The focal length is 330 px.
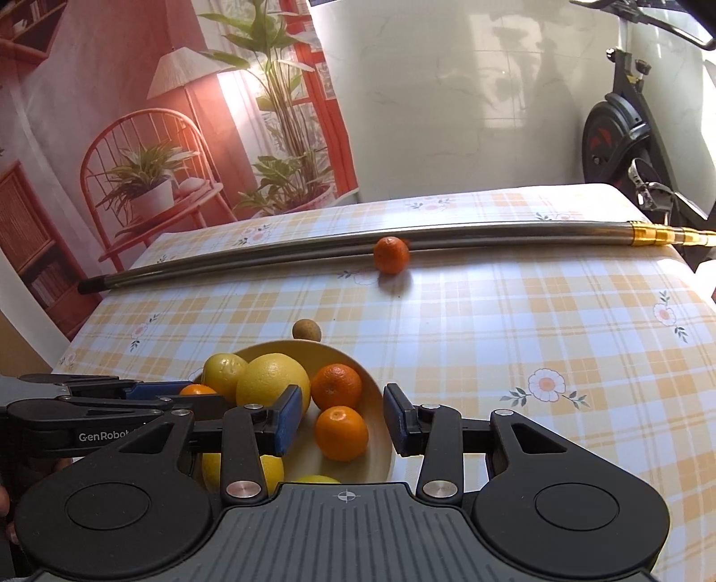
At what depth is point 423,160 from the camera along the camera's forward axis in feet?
4.327

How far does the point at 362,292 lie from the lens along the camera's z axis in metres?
0.354

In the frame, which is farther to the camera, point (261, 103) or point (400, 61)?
point (400, 61)

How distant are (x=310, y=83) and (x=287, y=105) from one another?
0.402ft

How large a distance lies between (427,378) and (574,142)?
1472 mm

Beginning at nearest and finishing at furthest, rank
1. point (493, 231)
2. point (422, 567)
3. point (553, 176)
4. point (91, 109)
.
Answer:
1. point (422, 567)
2. point (493, 231)
3. point (91, 109)
4. point (553, 176)

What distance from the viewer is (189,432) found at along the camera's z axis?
0.264 ft

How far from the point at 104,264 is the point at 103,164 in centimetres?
31.9

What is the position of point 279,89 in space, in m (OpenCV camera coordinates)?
(-0.206, -0.735, 0.907)

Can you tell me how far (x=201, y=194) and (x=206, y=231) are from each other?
447 mm

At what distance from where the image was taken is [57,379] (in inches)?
6.98

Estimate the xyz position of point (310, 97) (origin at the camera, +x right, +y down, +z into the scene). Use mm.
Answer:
(-110, -744, 975)

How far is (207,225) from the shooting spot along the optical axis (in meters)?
1.007

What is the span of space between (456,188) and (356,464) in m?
1.438

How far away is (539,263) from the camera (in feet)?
1.028

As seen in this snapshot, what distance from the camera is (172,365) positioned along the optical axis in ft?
1.132

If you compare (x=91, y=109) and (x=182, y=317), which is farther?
(x=91, y=109)

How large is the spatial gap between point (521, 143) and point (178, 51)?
134.2cm

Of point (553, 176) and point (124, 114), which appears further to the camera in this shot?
point (553, 176)

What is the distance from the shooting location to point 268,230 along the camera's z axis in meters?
0.523

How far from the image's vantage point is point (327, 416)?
0.690ft

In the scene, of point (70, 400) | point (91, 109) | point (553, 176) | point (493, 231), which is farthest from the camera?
point (553, 176)

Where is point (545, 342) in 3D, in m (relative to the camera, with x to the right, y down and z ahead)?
(0.172, 0.024, 0.246)
